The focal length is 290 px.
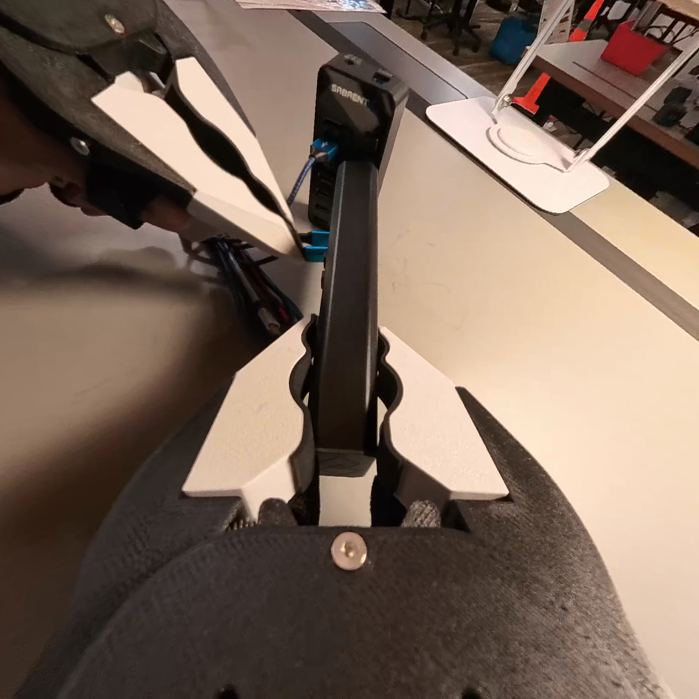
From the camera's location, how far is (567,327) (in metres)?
0.26

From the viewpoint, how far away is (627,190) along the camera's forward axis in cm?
39.5

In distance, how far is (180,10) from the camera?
400mm

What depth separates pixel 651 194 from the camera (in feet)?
4.17

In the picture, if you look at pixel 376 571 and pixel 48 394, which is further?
pixel 48 394

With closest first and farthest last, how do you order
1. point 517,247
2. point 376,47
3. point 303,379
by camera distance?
point 303,379, point 517,247, point 376,47

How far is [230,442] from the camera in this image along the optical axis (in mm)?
74

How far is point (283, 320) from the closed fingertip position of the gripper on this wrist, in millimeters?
51

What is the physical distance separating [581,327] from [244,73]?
0.47 metres

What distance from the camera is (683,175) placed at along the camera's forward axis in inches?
42.45

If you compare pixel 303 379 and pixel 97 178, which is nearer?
pixel 303 379

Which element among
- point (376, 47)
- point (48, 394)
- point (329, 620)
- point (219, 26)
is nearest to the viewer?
point (329, 620)

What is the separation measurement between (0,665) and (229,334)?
0.535ft

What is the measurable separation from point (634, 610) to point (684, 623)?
1.18 inches

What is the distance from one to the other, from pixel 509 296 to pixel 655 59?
191.8 centimetres

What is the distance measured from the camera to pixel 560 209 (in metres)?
0.34

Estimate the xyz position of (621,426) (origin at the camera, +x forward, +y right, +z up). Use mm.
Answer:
(217, 201, -57)

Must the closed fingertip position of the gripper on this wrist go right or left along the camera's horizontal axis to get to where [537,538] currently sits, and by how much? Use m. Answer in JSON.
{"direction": "right", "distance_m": 0.038}

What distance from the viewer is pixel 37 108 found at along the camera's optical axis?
10.0 centimetres

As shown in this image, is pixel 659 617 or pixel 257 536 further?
pixel 659 617

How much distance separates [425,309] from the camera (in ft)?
0.77

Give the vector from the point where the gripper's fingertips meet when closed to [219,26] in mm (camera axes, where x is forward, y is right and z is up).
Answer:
(247, -176, 429)

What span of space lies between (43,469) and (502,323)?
11.96 inches

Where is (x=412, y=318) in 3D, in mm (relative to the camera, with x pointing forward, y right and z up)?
(228, 49, 24)

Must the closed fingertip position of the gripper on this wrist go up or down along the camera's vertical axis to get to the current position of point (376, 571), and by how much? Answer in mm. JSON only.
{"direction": "down", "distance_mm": 50}

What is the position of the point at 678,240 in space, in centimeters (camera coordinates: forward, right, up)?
(35.9, 40.2, 13.4)

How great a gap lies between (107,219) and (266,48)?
0.36m
